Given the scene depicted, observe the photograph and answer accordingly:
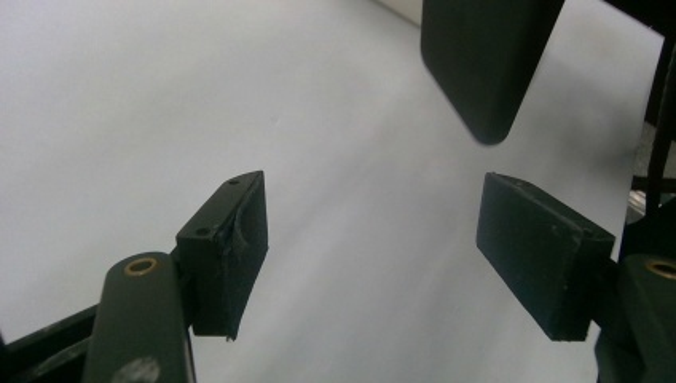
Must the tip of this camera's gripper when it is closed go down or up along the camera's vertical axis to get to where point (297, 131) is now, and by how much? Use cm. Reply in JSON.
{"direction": "up", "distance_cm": 4.2}

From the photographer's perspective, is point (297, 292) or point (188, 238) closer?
point (188, 238)

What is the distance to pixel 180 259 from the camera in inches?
2.76

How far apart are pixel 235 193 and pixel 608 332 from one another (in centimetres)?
8.6

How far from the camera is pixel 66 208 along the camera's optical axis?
0.582 feet

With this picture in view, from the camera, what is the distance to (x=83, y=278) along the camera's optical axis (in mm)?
165

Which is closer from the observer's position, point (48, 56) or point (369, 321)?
point (369, 321)

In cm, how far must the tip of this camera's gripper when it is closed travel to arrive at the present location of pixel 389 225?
10.7

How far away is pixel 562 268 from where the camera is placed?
74 mm

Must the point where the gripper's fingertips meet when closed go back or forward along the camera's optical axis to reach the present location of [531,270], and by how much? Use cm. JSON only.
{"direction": "back", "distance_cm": 2.7}

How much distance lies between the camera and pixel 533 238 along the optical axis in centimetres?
8.4

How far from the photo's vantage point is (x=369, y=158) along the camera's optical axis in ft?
0.768

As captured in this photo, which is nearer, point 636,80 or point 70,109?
point 70,109

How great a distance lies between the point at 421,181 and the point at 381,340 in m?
0.106

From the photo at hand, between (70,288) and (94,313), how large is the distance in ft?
0.431

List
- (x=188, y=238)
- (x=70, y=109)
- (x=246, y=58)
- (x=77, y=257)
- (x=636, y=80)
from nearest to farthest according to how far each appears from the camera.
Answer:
(x=188, y=238) < (x=77, y=257) < (x=70, y=109) < (x=246, y=58) < (x=636, y=80)

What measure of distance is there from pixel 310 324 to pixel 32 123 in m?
0.191

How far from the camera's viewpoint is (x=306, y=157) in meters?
0.224

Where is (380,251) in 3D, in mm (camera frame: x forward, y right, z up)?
(205, 25, -35)

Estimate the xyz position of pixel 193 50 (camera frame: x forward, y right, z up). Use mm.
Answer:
(243, -102, 100)

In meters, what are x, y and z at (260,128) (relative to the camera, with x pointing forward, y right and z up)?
(0.226, -0.051, 0.041)

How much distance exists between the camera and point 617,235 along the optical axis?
253 millimetres

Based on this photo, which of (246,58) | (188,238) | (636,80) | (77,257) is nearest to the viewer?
(188,238)

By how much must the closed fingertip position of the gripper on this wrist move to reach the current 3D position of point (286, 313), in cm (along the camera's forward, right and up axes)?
(6.6, -3.7, -6.1)

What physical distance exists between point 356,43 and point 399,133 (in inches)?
3.55

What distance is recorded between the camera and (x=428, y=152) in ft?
0.813

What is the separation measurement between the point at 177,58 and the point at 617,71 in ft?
1.346
